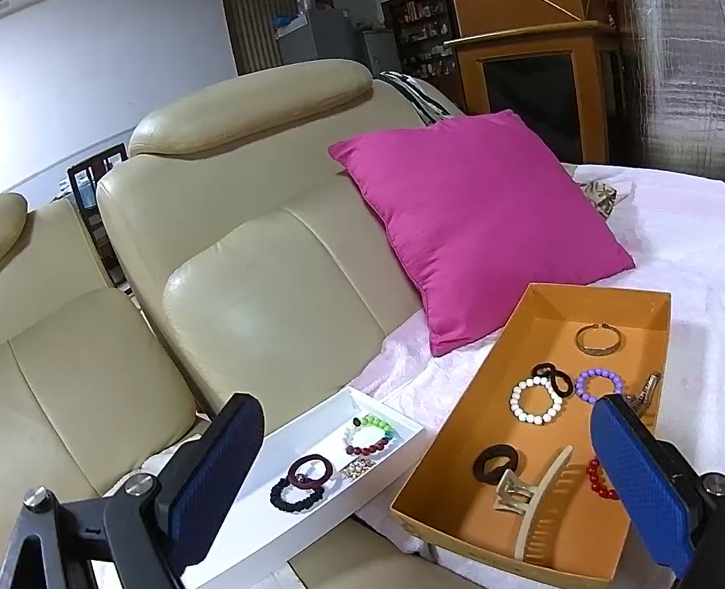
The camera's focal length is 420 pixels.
Prompt: please estimate depth for the spot at (164, 25)
Answer in m.
Response: Roughly 3.140 m.

Prompt: please estimate depth for the spot at (425, 124)
Answer in m.
Response: Roughly 0.926 m.

Prompt: please estimate depth for the spot at (169, 354)
Answer in m.
Response: Roughly 0.665 m.

Prompt: please estimate depth for the spot at (662, 23)
Answer in m.
Response: Roughly 0.713 m.

